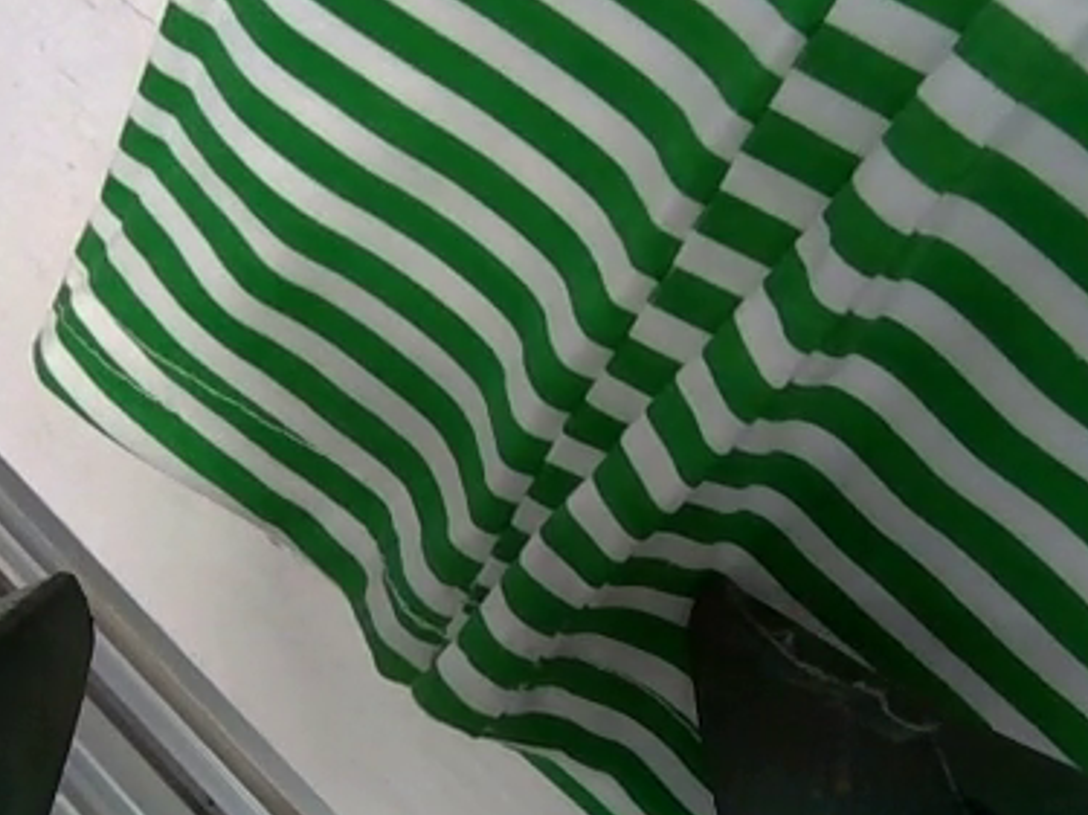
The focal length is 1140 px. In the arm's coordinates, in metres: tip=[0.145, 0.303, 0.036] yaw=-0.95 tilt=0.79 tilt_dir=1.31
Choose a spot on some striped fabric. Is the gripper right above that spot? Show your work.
Striped fabric: at (813, 187)
Going straight down, the gripper lands at: (444, 579)
Gap right in the image ≈ 0.046 m
Gap up in the image ≈ 0.056 m
Image right, in the arm's axes = (cos(yaw), sin(yaw)) = (cos(-0.95), sin(-0.95)) = (0.582, -0.813)
Image up, in the arm's axes = (-sin(yaw), cos(yaw)) = (0.813, 0.582)
Move = gap right * image right + gap up * image up = 0.046 * (0.582, -0.813) + 0.056 * (0.813, 0.582) = (0.072, -0.005) m
Target = tip + move = (0.145, 0.303) + (0.072, -0.005) = (0.217, 0.298) m
Length of the move = sqrt(0.072^2 + (-0.005)^2) = 0.072 m
Lined up (within 0.02 m)? 0.072 >= 0.02, so no
